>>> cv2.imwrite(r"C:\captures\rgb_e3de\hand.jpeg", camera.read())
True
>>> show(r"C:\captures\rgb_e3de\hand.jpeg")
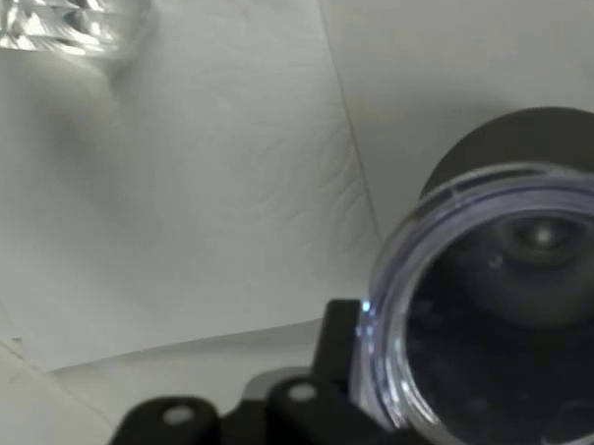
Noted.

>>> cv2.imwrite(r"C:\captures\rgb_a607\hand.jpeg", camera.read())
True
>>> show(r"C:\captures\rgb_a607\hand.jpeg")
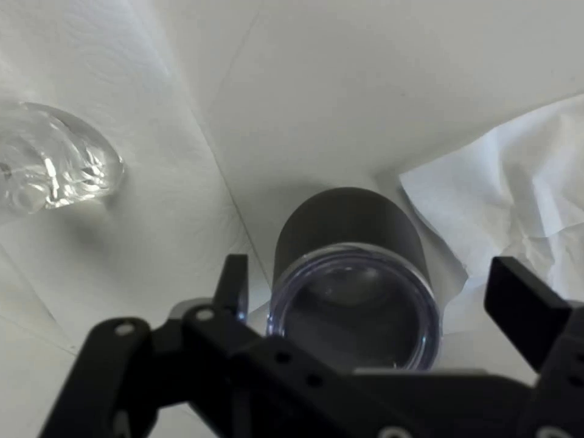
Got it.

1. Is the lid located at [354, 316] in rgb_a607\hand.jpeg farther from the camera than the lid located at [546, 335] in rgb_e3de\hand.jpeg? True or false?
True
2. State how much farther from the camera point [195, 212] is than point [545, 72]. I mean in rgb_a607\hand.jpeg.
About 1.9 inches
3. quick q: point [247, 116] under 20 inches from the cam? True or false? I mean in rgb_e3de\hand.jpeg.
True
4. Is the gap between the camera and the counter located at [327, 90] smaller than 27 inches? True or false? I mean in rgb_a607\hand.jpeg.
True
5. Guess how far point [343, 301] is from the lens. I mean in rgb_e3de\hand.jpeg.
About 6.1 inches
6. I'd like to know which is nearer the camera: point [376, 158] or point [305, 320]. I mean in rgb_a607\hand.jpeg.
Point [305, 320]
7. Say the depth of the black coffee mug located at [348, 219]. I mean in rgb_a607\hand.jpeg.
About 9.0 inches
